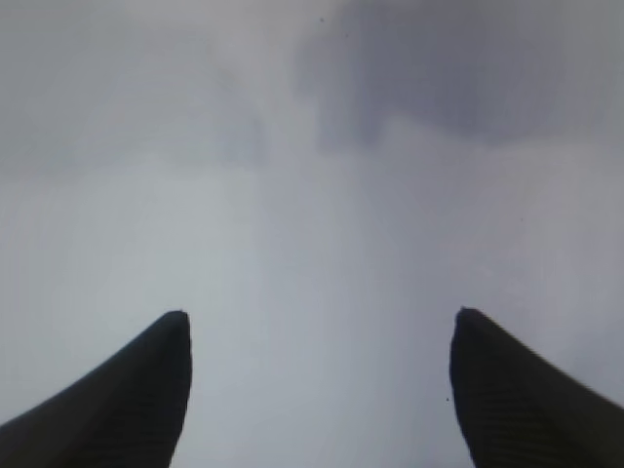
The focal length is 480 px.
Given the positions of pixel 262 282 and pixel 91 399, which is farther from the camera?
pixel 262 282

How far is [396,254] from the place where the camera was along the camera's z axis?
230mm

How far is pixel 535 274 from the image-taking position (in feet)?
0.772

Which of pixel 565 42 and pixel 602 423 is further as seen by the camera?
pixel 565 42

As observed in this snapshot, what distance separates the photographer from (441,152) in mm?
219

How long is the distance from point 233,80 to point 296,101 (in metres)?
0.029

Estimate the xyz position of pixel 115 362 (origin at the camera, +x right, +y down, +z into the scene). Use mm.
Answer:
(-37, 27, 92)

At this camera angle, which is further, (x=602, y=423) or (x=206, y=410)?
(x=206, y=410)

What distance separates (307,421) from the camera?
249 millimetres

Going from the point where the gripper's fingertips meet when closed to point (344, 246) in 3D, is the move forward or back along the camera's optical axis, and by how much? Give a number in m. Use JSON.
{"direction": "forward", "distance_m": 0.108}

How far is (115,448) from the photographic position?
0.079 metres

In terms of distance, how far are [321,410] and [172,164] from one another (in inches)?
5.69

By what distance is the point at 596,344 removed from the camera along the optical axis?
9.67 inches

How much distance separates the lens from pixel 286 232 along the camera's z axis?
0.225m

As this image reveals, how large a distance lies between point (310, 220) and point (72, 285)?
116mm

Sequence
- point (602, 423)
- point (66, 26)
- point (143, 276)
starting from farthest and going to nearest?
point (143, 276)
point (66, 26)
point (602, 423)

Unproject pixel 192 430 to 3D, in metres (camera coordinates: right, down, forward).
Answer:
(-0.061, 0.109, 0.248)

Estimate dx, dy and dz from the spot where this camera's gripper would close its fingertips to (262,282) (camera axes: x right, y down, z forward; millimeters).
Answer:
(-26, -1, 110)

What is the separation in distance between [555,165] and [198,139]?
0.536 feet

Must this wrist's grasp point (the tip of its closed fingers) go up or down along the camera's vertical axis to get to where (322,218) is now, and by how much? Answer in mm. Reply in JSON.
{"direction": "up", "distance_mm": 31}

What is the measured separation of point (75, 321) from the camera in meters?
0.231

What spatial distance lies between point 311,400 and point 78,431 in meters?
0.190

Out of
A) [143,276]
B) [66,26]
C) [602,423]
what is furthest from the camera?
[143,276]

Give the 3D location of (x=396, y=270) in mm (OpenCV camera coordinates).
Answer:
(41, 25, 232)

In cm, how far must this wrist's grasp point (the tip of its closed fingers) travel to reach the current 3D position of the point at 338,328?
12.0

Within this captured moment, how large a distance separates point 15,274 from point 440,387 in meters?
0.214

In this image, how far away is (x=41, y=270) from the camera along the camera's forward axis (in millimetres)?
225
